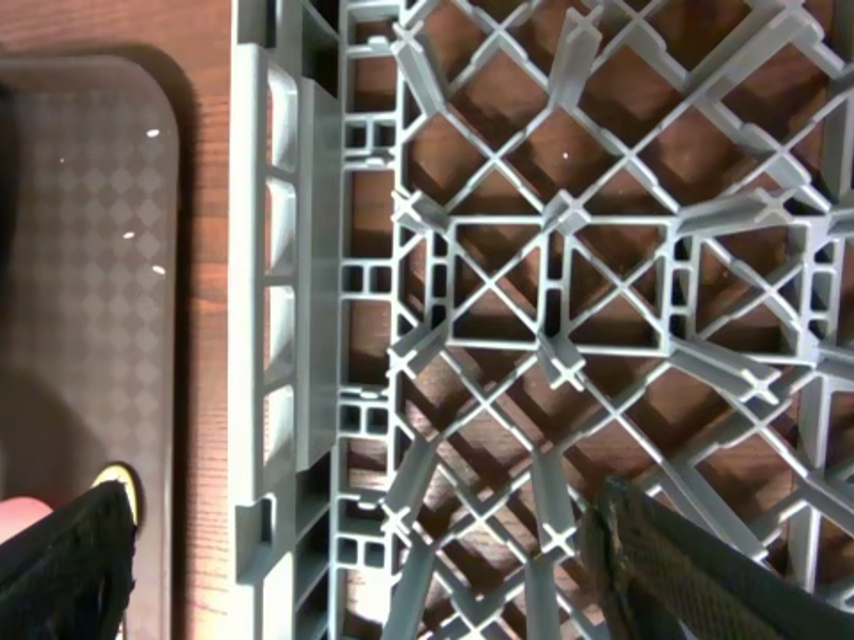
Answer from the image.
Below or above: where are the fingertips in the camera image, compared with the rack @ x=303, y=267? Below
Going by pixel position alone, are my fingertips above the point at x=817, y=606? Yep
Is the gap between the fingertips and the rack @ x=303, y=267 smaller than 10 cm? Nope
